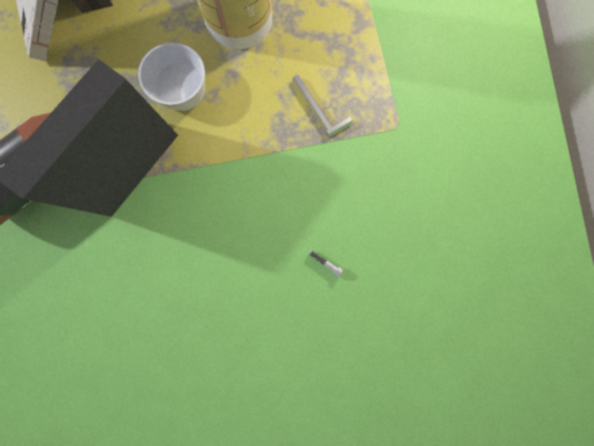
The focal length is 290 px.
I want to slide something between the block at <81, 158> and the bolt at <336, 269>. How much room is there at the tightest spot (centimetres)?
16.5
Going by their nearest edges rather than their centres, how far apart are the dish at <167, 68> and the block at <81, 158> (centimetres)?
1.0
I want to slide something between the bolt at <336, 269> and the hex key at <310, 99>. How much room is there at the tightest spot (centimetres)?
10.7
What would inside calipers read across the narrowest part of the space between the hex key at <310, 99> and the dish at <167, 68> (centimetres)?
8.0
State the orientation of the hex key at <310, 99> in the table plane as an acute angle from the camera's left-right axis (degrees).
59
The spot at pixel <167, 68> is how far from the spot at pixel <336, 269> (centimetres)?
24.7
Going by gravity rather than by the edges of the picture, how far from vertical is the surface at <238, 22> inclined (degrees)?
0
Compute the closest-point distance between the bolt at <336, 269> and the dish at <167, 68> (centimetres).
17.1
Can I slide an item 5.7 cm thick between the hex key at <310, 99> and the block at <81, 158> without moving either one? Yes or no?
Yes.
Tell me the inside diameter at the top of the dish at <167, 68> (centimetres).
5.4
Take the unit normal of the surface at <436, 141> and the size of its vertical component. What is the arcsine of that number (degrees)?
90
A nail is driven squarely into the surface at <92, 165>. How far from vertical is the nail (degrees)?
90
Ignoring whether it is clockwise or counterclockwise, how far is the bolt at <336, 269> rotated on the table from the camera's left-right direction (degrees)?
35
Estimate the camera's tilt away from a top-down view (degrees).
6
